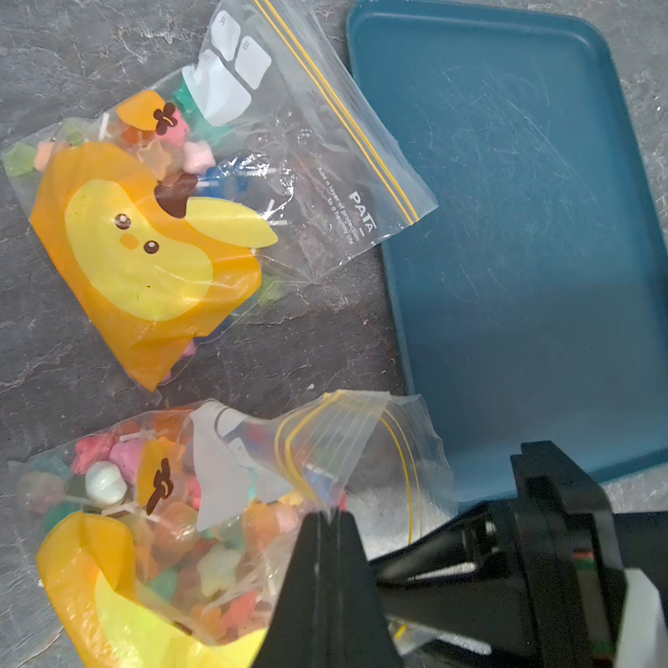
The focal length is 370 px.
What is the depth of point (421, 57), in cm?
31.6
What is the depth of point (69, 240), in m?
0.199
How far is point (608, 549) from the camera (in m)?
0.118
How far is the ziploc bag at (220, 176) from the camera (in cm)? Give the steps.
Actual size ≈ 19.8 cm
Edges: (65, 280), (356, 86)
Size in the image = √((356 − 65)² + (280 − 86)²) = 350 px
Depth = focal length × actual size ÷ size in the image = 370 × 19.8 ÷ 350 = 20.9 cm
